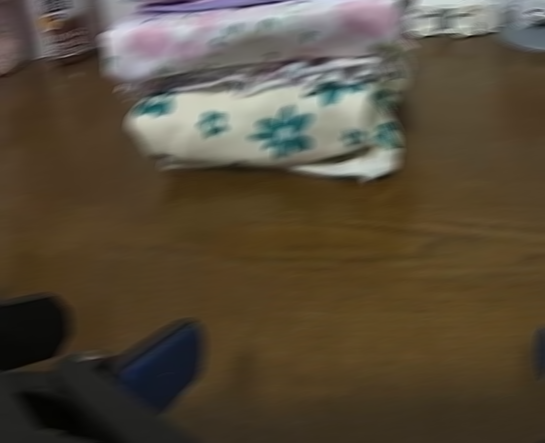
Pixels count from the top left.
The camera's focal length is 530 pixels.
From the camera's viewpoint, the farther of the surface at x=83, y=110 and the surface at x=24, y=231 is the surface at x=83, y=110.
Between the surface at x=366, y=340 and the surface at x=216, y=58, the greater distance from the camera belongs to the surface at x=216, y=58.
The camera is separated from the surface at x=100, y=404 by 7.7 cm.
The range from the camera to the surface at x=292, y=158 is 29.7 cm.
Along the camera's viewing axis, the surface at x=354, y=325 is 21.1 cm out.
